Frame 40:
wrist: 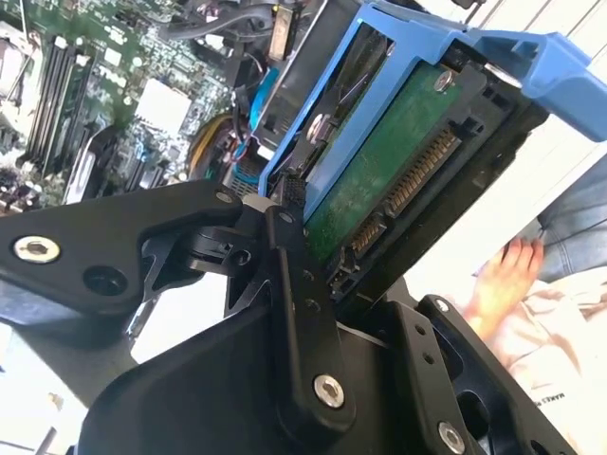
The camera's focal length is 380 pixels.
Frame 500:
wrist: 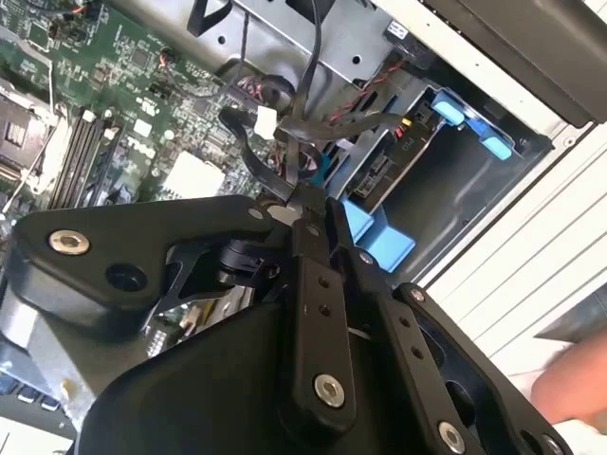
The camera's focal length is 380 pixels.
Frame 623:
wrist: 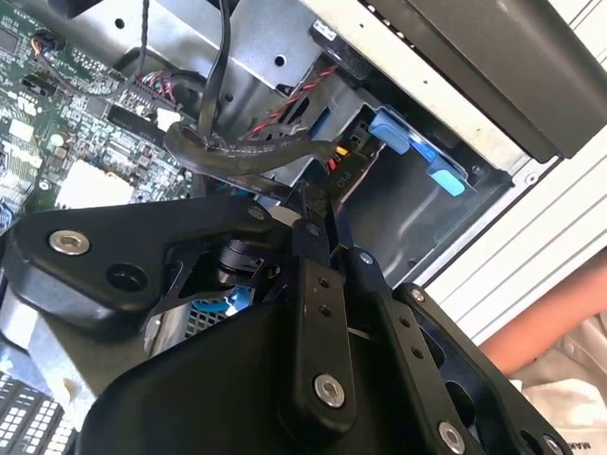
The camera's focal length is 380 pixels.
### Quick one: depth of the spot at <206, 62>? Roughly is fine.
257 mm

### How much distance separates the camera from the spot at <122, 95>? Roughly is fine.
253 mm

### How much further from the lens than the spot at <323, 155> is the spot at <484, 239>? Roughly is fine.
228 mm

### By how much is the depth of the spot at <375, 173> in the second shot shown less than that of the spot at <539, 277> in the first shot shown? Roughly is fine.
521 mm

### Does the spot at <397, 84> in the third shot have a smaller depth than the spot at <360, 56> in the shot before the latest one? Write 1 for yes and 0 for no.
1

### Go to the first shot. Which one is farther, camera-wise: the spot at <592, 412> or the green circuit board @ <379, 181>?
The spot at <592, 412>

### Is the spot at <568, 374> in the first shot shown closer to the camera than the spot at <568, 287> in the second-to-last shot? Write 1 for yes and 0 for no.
0

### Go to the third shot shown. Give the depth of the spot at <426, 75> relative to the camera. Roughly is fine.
119 mm

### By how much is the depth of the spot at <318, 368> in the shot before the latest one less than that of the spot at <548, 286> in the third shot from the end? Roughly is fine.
641 mm

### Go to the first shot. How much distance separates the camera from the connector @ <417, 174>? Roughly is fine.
93 mm

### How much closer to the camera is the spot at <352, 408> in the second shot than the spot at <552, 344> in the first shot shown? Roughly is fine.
569 mm

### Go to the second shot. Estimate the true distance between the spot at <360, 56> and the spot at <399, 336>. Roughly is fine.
189 mm

